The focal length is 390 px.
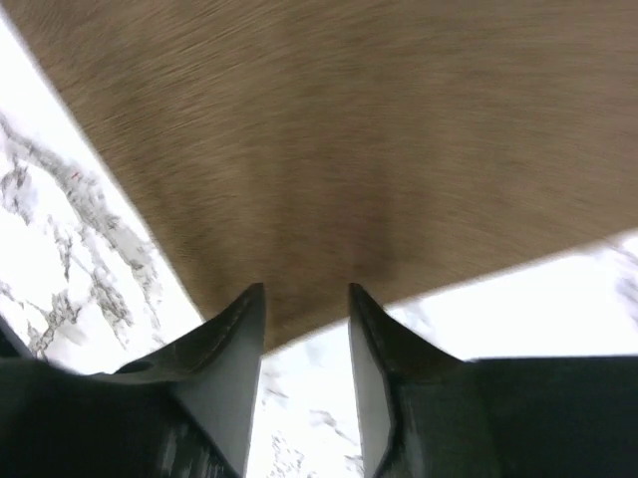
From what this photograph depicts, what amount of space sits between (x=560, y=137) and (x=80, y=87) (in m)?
0.162

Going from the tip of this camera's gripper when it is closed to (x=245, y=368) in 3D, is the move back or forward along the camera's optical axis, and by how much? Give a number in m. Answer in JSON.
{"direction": "back", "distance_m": 0.041}

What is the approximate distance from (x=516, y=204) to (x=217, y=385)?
0.121 m

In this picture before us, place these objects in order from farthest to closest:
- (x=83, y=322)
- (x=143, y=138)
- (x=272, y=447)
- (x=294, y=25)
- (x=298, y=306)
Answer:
(x=272, y=447) → (x=83, y=322) → (x=298, y=306) → (x=143, y=138) → (x=294, y=25)

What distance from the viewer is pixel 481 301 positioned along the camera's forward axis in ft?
0.543

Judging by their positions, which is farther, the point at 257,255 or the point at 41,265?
the point at 41,265

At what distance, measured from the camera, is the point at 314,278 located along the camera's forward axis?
0.156 meters

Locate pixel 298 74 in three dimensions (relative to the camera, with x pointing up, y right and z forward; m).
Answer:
(0.052, -0.007, 0.121)

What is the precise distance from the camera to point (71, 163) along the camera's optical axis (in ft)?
0.499

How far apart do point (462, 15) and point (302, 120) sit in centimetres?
5.7

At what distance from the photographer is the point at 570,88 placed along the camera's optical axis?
0.406ft

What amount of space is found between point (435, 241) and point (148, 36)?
0.119m

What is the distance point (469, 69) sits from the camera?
0.123m

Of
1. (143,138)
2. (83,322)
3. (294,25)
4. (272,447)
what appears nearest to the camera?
(294,25)

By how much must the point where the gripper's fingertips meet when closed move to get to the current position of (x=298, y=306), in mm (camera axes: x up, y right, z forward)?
(-7, -3, 12)

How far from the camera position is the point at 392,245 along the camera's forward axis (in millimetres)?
150

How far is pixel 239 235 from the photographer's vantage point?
150mm

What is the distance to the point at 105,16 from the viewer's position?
0.117 m

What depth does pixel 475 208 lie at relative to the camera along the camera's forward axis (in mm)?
145

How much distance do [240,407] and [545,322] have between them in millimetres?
136

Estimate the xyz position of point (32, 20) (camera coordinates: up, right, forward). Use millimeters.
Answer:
(71, -93, 124)

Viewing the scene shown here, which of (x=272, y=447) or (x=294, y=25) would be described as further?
(x=272, y=447)

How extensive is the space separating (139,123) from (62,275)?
0.093 m

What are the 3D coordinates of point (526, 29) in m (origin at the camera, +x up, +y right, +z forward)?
(0.064, 0.062, 0.117)

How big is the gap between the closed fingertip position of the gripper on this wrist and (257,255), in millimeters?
24

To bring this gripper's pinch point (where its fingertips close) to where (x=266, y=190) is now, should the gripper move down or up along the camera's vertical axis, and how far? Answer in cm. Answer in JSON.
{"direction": "up", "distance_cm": 3.8}
